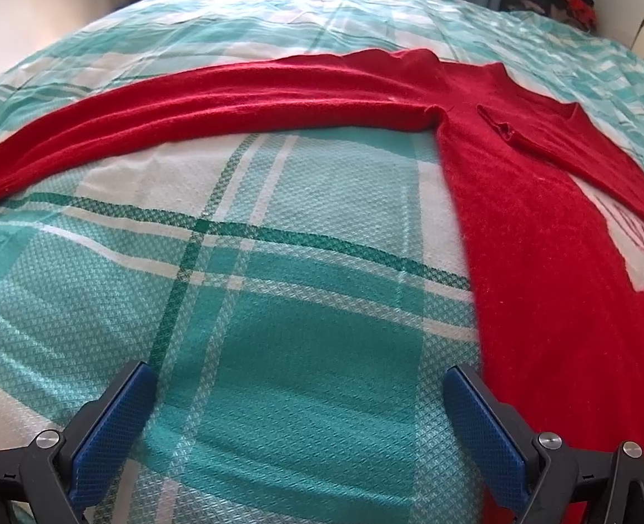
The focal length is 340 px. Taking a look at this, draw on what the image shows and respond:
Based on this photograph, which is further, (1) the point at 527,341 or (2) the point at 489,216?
(2) the point at 489,216

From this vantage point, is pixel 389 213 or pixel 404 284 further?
pixel 389 213

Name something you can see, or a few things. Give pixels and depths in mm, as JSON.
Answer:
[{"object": "red sweater", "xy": [574, 256], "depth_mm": 137}]

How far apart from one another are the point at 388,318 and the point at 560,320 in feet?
0.247

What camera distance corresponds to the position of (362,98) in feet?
0.703

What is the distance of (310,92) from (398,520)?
23.4 cm

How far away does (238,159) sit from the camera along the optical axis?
158 mm

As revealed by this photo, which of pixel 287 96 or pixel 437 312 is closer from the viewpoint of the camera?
pixel 437 312

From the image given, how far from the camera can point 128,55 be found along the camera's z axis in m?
0.282

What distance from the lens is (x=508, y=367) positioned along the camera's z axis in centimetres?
10.2

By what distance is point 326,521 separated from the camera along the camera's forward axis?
74 millimetres

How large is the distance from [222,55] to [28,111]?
8.00 inches

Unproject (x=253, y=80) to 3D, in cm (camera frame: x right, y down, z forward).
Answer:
(-4.7, -13.0, 21.6)

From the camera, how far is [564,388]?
9.5 cm

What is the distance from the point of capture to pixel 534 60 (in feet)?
1.816

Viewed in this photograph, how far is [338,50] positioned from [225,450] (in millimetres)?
340

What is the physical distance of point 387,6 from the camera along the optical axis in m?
0.528

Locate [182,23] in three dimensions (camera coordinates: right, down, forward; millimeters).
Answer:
(-176, -316, 342)
